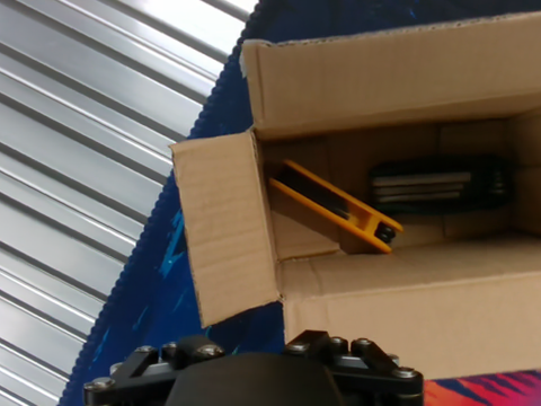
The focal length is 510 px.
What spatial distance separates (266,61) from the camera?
0.262 meters

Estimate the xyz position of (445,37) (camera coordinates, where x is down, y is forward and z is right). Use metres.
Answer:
(-0.083, 0.262, 0.088)

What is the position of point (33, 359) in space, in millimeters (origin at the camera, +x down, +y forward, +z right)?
(141, 456, -215)

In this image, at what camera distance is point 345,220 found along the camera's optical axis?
420 millimetres

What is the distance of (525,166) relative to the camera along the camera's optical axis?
404mm

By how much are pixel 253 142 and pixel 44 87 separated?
25.7 cm

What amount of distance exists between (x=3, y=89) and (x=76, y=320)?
8.51 inches

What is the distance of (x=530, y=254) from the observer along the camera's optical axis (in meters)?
0.348

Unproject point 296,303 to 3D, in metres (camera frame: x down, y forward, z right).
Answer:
(0.060, 0.304, 0.016)

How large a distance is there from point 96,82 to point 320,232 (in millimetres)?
238

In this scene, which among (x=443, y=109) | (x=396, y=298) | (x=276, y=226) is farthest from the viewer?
(x=276, y=226)

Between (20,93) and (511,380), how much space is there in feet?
1.633

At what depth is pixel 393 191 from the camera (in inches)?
16.71

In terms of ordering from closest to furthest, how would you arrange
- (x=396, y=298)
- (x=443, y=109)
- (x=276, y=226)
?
(x=396, y=298), (x=443, y=109), (x=276, y=226)

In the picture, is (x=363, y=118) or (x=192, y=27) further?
(x=192, y=27)

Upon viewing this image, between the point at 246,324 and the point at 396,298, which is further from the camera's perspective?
the point at 246,324

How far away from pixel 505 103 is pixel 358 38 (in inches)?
4.81

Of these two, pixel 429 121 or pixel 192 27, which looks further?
pixel 192 27

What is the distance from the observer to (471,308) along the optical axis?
0.962 feet

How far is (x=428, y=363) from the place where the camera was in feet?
0.920

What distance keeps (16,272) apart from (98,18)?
9.36 inches

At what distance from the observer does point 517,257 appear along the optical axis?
34.1 centimetres

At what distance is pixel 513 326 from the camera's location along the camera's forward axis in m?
0.287
